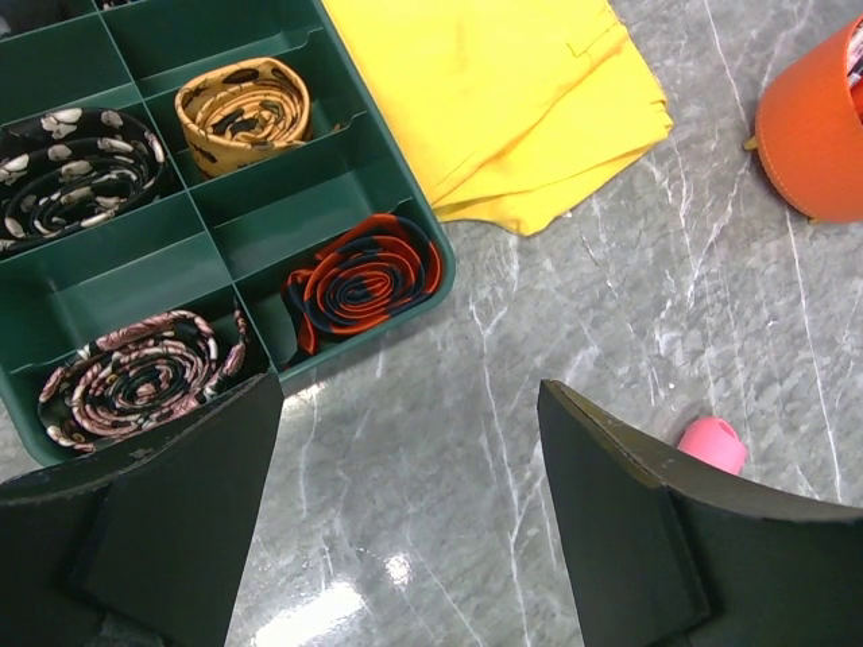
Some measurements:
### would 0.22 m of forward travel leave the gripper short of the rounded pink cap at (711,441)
Nope.

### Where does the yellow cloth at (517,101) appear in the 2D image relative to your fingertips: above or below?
The yellow cloth at (517,101) appears above the fingertips in the 2D image.

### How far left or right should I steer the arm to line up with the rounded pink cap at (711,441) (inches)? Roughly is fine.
8 in right or so.

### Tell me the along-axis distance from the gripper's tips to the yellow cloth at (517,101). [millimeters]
292 mm.

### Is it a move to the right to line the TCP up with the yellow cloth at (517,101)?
Yep.

